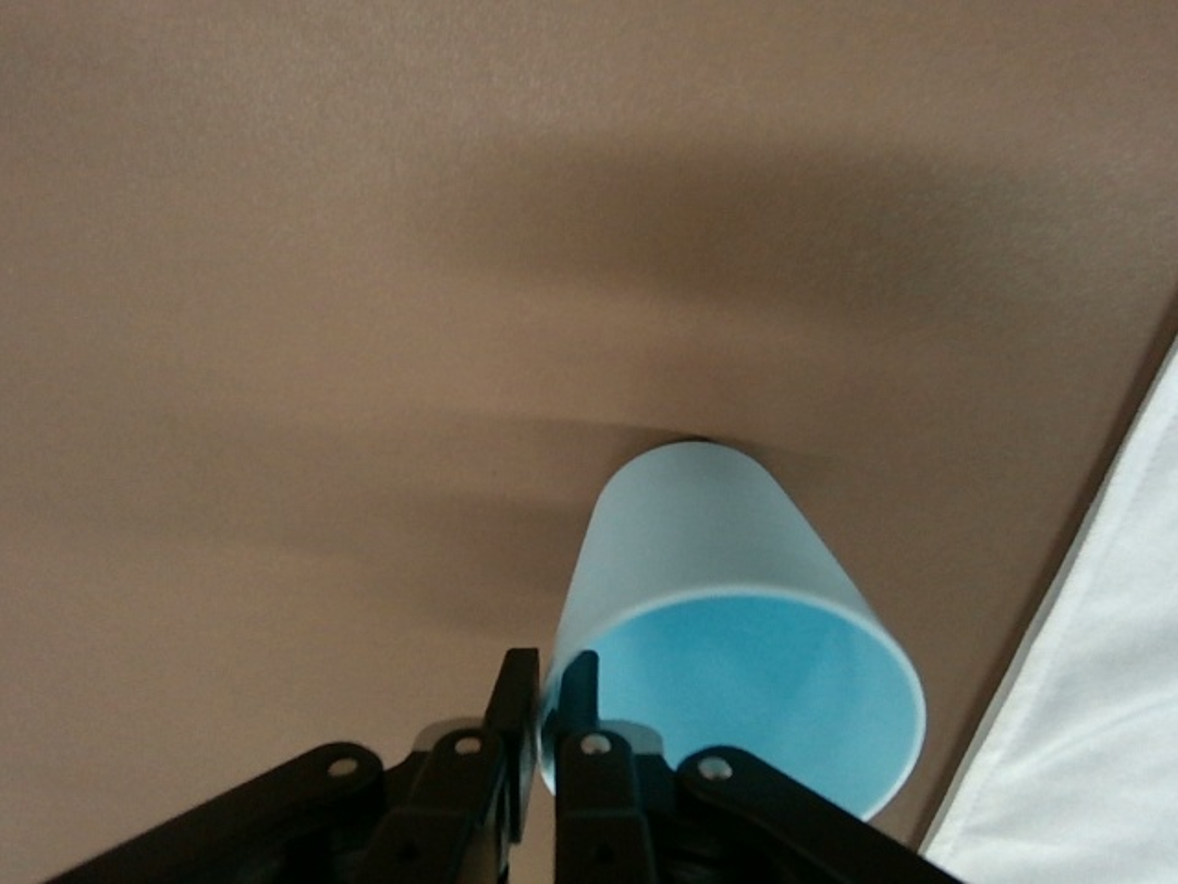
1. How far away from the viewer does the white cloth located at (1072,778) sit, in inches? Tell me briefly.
Depth: 9.7 in.
